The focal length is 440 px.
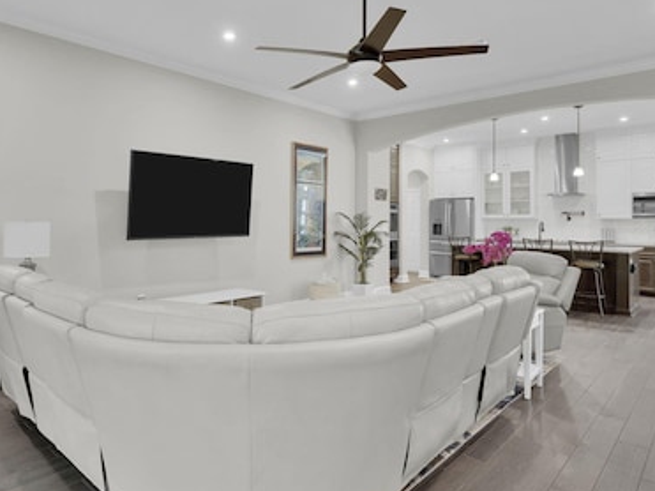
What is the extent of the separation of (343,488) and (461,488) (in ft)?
2.82

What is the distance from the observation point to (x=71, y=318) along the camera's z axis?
1.77 metres

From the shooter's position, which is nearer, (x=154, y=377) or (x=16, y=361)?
(x=154, y=377)

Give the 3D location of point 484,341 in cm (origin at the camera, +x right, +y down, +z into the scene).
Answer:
(81, 50, 252)

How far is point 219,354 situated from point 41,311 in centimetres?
108

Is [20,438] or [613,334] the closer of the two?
[20,438]

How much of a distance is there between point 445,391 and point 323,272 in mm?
4358

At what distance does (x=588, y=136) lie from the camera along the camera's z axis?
8.86 m

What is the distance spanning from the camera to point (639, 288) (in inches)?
325

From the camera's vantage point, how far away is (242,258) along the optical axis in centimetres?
538

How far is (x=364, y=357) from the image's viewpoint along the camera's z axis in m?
1.61

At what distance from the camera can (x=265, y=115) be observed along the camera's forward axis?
18.4ft

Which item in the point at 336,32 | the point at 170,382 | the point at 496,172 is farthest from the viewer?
the point at 496,172

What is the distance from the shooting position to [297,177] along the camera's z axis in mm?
6089

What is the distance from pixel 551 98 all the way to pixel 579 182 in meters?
4.04

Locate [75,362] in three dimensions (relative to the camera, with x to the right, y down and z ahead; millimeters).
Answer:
(-1009, 461, 1695)

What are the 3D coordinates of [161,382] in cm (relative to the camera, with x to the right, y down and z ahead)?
(-58, 46, 151)

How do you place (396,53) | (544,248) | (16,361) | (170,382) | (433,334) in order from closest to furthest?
(170,382) < (433,334) < (16,361) < (396,53) < (544,248)

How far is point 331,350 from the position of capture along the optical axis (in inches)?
61.4

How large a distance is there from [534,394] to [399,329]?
2374mm

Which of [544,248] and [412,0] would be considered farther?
[544,248]

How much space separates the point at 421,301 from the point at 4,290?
7.76 ft

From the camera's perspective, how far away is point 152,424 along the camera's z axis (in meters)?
1.57
